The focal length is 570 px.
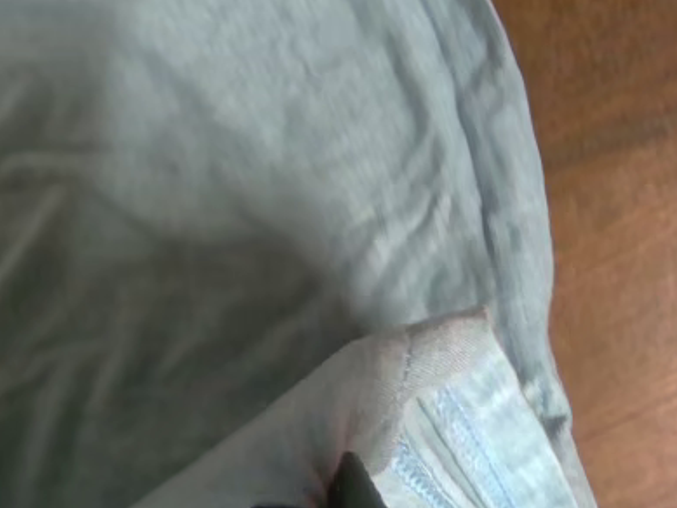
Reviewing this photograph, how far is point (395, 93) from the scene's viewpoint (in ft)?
0.64

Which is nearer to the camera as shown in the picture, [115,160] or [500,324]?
[500,324]

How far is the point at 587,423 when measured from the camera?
18.7 centimetres

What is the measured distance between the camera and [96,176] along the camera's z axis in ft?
0.71

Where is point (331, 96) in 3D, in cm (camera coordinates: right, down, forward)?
(-0.3, -5.5, 20.1)

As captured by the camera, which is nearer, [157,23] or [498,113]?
[498,113]

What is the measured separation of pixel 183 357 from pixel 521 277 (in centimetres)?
12.3

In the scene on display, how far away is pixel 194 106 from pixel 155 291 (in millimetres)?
71

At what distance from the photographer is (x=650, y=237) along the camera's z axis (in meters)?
0.18

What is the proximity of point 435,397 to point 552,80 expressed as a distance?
0.11 meters

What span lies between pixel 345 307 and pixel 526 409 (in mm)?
68

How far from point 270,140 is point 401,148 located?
0.05 m

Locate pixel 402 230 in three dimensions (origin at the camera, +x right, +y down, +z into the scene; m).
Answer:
(0.022, -0.008, 0.196)

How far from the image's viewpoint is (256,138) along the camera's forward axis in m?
0.21

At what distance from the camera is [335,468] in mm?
82

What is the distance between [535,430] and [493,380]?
0.02m

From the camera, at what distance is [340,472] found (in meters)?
0.08

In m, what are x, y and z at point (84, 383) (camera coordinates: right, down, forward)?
(-0.099, 0.051, 0.214)

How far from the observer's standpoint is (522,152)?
185mm

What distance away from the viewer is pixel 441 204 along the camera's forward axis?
0.19 meters

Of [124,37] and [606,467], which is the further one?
[124,37]
